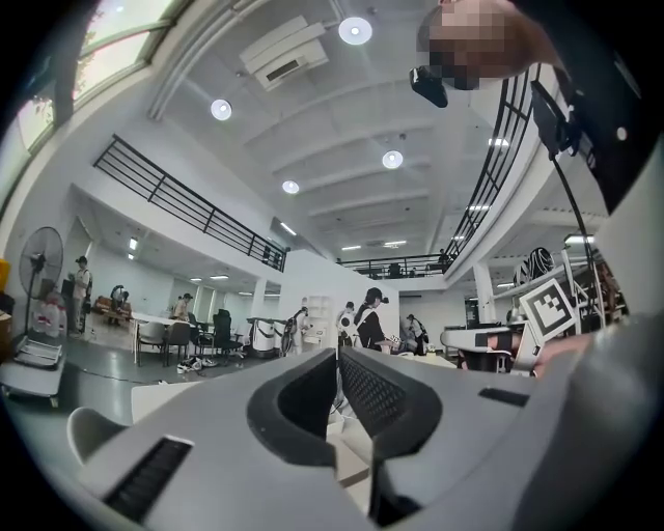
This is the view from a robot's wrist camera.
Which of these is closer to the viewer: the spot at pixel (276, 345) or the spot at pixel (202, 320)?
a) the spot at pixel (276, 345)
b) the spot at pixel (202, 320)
a)
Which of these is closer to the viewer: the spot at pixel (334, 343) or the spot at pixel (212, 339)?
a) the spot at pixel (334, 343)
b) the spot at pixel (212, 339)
b)
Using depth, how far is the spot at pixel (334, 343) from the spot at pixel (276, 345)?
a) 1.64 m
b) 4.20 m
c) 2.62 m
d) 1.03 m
a)
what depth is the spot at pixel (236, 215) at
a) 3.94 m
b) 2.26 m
a)
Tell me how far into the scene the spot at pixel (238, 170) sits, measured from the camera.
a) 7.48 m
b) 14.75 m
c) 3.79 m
c)
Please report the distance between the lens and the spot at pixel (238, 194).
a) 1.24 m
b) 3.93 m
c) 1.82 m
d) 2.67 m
b)
